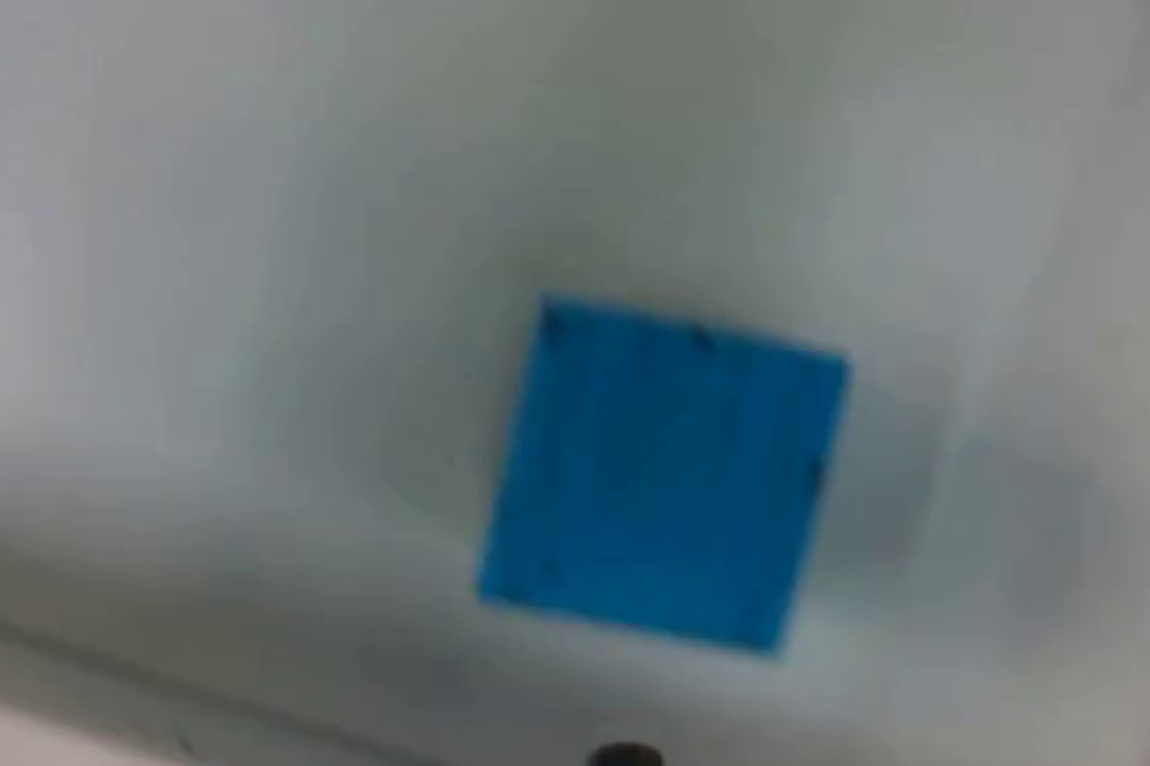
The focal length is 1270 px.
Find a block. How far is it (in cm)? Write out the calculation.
Location: (666, 473)
Endpoints: (630, 626), (698, 325)
Span in pixels = sqrt((698 - 630)**2 + (626 - 325)**2) = 309 px
Actual span ~ 4.7 cm
Depth = focal length * actual span / span in pixels = 1270 * 4.7 / 309 = 19.3 cm
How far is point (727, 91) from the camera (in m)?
0.266
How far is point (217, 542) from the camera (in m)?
0.255
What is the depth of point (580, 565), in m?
0.196
